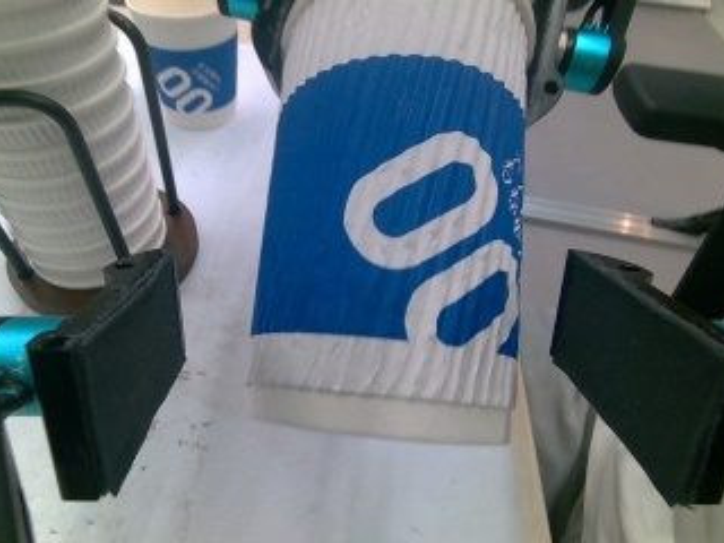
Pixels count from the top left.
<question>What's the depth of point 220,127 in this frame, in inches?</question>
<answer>15.3 in</answer>
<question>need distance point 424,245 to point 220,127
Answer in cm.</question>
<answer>34.3 cm</answer>
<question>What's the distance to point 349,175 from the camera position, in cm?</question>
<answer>9.2 cm</answer>
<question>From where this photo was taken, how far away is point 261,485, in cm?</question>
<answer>21.1 cm</answer>
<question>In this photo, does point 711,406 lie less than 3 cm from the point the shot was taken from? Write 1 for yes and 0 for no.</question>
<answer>0</answer>
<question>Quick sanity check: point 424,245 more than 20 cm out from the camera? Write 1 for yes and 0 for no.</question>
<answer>0</answer>
